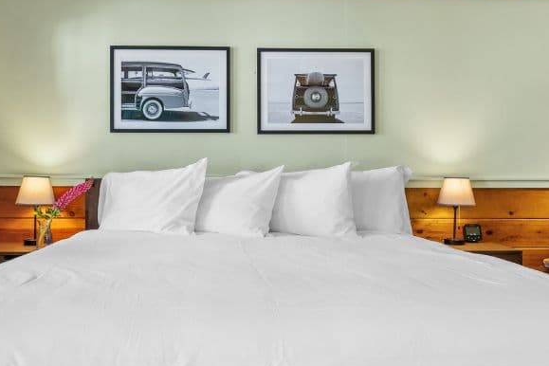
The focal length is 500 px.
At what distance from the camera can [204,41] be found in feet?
11.1

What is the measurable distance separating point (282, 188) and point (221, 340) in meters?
1.81

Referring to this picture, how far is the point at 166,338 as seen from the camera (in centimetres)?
109

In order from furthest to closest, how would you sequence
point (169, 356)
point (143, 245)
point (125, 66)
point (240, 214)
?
point (125, 66)
point (240, 214)
point (143, 245)
point (169, 356)

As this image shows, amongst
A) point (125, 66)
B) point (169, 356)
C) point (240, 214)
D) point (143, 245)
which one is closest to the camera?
point (169, 356)

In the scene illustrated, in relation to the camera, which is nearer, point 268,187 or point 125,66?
point 268,187

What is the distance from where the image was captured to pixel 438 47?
3531mm

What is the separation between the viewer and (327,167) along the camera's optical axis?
11.3 ft

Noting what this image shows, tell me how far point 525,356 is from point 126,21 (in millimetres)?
3081

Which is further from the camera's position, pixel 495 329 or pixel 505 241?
pixel 505 241

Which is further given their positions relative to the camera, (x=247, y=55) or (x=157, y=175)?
(x=247, y=55)

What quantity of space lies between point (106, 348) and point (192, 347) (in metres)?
0.19

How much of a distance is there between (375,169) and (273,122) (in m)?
0.76

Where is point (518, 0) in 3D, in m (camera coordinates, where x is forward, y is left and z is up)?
(3.57, -1.70, 1.27)

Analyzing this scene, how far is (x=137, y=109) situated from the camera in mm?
3332

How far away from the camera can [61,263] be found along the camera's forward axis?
1.72m

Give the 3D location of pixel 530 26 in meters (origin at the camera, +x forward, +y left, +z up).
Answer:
(3.58, -1.78, 1.10)

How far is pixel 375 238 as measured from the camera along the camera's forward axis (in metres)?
2.58

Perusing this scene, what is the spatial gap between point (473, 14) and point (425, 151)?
1011mm

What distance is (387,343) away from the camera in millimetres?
1123

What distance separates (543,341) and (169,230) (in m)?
1.83

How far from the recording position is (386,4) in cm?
350

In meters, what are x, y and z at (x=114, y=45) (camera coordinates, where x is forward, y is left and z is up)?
(3.32, 1.08, 0.92)
